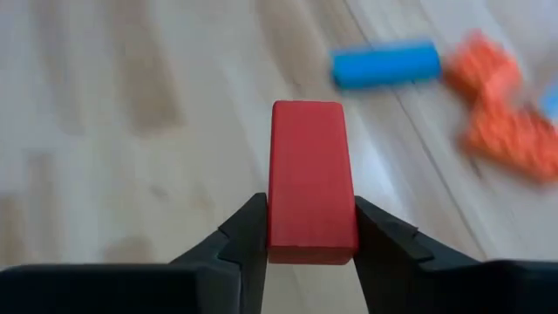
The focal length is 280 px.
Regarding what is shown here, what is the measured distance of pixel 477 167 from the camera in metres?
0.196

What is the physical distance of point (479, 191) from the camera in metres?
0.192

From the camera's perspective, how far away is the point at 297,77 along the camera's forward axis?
0.227 meters

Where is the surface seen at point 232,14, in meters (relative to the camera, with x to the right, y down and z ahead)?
(-0.044, -0.127, 0.248)

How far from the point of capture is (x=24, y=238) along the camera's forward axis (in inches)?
8.56

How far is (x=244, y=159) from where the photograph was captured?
215 mm

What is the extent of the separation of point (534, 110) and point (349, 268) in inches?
6.19

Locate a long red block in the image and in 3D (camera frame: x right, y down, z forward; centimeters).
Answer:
(310, 178), at (1.0, 0.7, 9.8)

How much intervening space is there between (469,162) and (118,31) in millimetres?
311

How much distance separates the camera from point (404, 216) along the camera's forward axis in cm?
19.4

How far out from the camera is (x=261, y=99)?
22.5 centimetres

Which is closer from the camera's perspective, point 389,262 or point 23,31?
point 389,262

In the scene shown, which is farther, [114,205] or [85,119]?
[85,119]

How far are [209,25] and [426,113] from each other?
0.194m

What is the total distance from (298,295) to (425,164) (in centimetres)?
12.6

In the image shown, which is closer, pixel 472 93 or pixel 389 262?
pixel 389 262

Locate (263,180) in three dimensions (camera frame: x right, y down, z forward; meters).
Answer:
(-0.014, 0.015, 0.210)

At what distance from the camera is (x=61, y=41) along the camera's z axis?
0.261m
